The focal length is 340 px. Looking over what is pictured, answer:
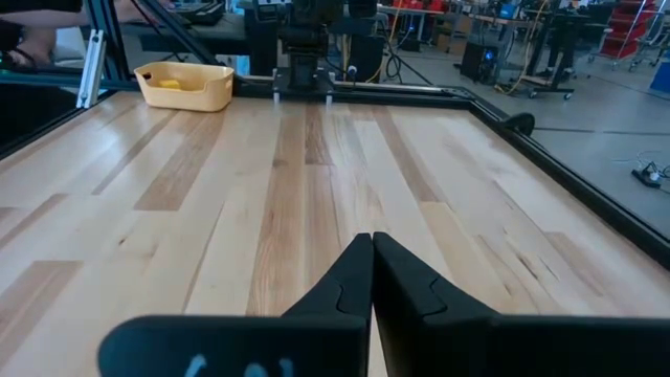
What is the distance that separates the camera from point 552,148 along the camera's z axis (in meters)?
3.02

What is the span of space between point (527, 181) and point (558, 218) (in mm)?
91

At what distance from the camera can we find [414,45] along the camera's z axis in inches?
203.63

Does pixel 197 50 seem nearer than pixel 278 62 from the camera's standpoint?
Yes

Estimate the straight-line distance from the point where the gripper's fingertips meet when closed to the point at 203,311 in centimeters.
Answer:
19.6

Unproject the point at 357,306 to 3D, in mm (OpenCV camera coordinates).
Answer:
(3, 21, 62)

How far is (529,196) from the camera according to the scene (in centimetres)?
44.8

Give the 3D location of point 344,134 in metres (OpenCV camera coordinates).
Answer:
(0.009, -0.095, 0.569)

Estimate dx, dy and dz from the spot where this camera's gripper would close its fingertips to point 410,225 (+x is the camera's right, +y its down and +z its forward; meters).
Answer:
(0.066, 0.018, 0.260)

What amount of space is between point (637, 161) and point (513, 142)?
10.518 ft

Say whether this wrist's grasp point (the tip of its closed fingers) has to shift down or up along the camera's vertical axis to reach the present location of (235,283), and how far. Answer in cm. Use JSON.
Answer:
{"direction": "down", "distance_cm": 5.6}

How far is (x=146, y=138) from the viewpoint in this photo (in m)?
0.49

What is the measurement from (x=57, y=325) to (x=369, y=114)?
0.56m

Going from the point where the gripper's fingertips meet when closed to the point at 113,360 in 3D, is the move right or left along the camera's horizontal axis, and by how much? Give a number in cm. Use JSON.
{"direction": "left", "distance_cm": 3.6}

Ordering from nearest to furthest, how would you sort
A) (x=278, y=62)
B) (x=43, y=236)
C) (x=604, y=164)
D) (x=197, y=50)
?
1. (x=43, y=236)
2. (x=197, y=50)
3. (x=278, y=62)
4. (x=604, y=164)

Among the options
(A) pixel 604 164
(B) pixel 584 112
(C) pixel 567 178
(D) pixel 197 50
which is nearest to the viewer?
(C) pixel 567 178

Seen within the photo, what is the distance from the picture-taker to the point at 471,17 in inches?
184.65

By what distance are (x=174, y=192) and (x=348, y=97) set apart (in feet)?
1.45

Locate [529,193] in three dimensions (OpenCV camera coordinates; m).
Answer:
(0.252, 0.002, 0.453)

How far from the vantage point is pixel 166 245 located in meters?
0.31

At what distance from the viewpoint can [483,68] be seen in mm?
4618

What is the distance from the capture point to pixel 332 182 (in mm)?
432

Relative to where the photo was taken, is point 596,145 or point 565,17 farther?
point 565,17

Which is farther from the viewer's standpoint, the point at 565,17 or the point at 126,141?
the point at 565,17

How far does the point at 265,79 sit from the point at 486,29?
473.9 centimetres

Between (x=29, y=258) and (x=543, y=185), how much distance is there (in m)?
0.58

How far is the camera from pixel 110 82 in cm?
64.3
